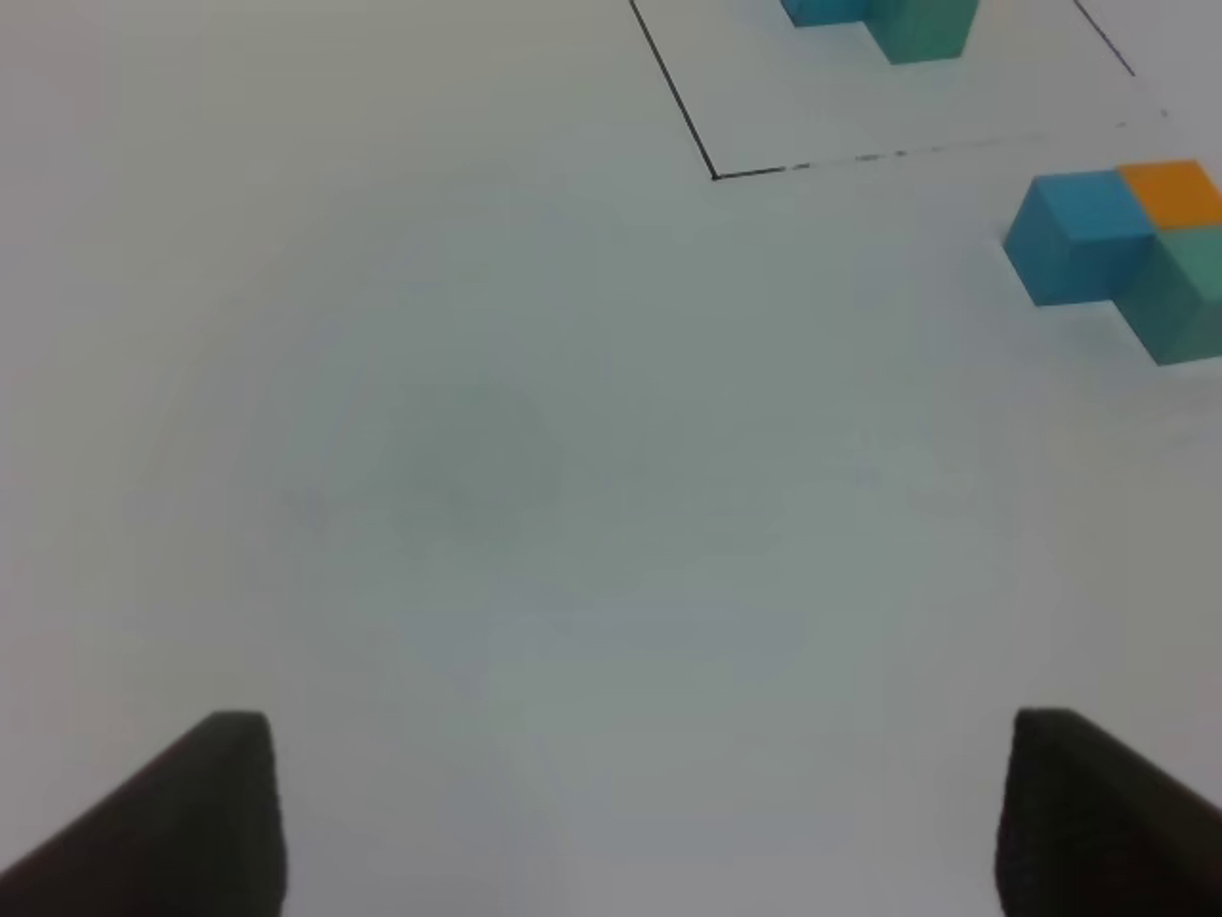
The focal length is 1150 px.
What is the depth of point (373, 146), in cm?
52.5
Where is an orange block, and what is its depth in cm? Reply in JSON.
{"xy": [1177, 195], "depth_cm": 47.9}
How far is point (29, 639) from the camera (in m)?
0.36
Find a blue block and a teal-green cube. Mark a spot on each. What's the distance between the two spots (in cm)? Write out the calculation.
Blue block: at (1079, 239), depth: about 46.2 cm
Teal-green cube: at (1169, 304), depth: about 46.5 cm
Gap across the image: about 4.5 cm
Depth gap = 46.5 - 46.2 = 0.3 cm
Total distance = sqrt(gap across the image^2 + depth gap^2) = sqrt(4.5^2 + 0.3^2) = 4.5 cm
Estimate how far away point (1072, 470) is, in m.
0.44
